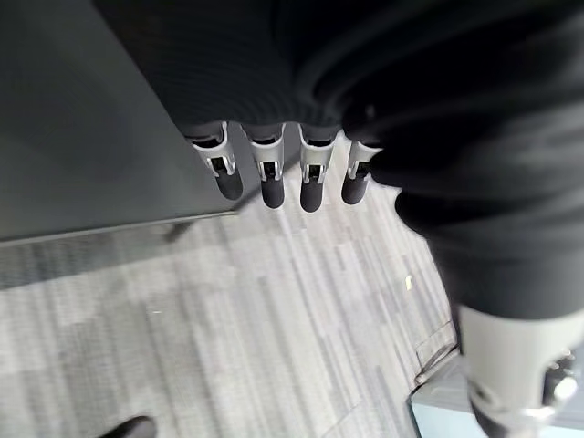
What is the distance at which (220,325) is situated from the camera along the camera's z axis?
2.109 ft

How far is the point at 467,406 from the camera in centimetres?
79.2

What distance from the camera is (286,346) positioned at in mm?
724

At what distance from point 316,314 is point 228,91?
0.789 meters

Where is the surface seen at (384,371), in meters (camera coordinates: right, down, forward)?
(0.273, 0.427, 0.893)

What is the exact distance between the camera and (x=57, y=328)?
1.577 feet

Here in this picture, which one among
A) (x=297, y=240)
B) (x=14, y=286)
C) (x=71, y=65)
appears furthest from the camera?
(x=297, y=240)

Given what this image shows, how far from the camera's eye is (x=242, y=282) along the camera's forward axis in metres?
0.711

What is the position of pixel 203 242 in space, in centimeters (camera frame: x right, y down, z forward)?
(-22.5, 1.7, 68.9)

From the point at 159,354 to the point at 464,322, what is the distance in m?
0.605

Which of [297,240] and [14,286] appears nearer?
[14,286]

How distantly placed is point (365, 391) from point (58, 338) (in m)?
0.742

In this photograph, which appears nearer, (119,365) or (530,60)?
(530,60)

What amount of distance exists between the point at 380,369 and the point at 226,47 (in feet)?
3.220

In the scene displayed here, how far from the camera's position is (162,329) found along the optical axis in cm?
57.3

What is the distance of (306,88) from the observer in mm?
66

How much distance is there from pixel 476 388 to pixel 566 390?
0.023 meters

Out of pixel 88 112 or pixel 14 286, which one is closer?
pixel 88 112

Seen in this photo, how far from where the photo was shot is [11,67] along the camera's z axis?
0.127m

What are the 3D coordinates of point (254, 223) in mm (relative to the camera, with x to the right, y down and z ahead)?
(-120, -34, 796)

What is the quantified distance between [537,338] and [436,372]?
1089 millimetres

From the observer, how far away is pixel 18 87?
138 mm

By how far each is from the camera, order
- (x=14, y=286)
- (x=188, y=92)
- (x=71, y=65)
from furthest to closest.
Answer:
(x=14, y=286) → (x=71, y=65) → (x=188, y=92)
